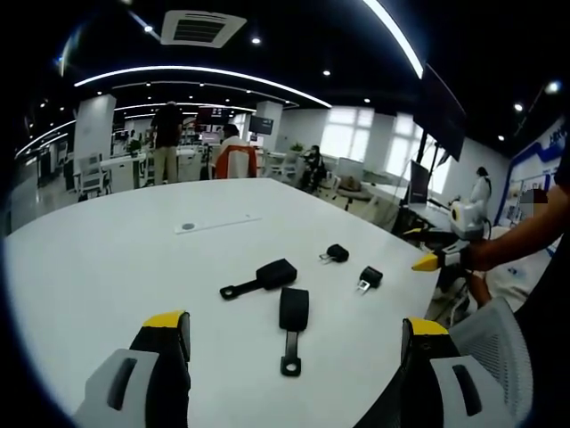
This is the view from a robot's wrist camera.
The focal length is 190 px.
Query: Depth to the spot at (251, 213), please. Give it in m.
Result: ~0.685 m.
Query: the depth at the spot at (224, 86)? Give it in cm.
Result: ~405.2 cm.
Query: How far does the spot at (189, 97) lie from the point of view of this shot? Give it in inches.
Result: ~171.4 in.
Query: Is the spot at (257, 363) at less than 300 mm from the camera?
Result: Yep.
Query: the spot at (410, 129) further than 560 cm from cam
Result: Nope.
